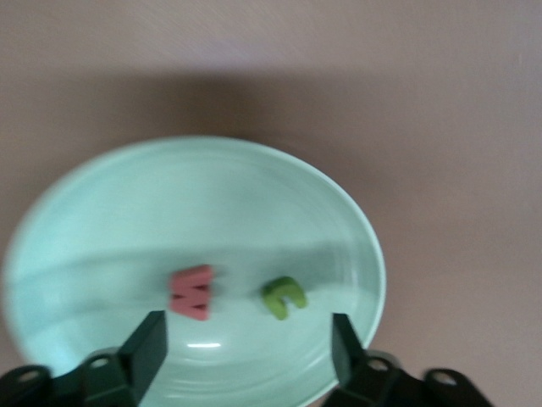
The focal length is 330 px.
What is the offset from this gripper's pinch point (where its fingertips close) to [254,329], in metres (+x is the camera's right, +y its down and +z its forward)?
(-0.001, 0.020, 0.046)

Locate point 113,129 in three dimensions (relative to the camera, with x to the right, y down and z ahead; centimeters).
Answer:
(-7.8, -3.7, 16.0)

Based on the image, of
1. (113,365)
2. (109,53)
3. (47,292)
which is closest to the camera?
(113,365)

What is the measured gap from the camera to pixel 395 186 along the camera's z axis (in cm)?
18.9

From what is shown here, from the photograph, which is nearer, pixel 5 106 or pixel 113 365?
pixel 113 365

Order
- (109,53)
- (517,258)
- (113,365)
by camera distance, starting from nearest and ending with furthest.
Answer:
(113,365) < (109,53) < (517,258)

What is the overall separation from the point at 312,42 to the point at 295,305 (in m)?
0.15

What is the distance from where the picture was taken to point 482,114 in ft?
0.58

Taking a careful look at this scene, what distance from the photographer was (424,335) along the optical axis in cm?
23.8

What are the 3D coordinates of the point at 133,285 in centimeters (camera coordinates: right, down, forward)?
(-8.1, 4.7, 18.9)

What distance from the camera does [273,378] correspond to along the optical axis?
220 millimetres

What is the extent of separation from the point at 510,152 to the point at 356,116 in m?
0.10

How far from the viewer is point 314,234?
18.7 cm

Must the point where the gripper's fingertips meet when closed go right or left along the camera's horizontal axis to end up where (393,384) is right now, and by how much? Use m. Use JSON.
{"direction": "right", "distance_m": 0.048}

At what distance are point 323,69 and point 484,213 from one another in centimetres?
13.6

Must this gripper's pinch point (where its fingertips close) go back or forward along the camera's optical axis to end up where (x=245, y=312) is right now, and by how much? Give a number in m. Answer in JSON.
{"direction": "forward", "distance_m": 0.041}

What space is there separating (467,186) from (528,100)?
5.4cm

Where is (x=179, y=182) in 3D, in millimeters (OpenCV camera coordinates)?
(-48, -11, 166)

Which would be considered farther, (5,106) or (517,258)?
(517,258)

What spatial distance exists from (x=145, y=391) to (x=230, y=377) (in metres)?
0.10

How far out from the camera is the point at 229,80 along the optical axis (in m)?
0.16

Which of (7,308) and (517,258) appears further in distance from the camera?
(517,258)

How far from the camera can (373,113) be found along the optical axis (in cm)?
17.1

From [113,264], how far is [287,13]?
0.16 meters

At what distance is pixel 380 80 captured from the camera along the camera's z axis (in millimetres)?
165

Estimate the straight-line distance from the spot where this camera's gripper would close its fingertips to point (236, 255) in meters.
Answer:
0.04

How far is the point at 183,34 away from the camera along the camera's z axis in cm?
14.7
